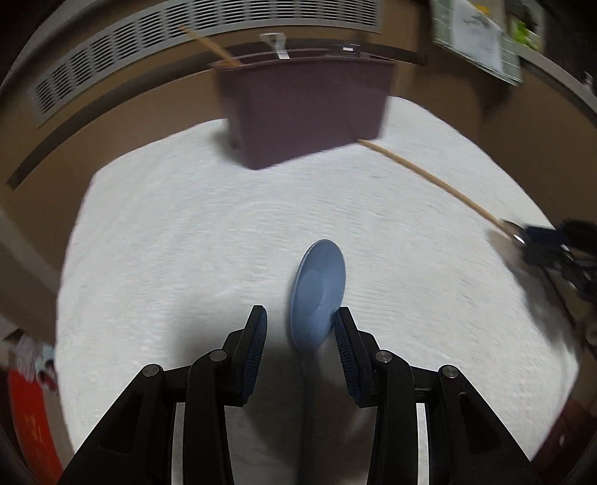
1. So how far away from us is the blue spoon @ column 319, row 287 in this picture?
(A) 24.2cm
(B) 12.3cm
(B) 12.3cm
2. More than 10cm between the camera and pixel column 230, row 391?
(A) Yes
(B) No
(B) No
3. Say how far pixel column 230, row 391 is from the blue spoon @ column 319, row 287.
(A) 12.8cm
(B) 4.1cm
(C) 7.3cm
(C) 7.3cm
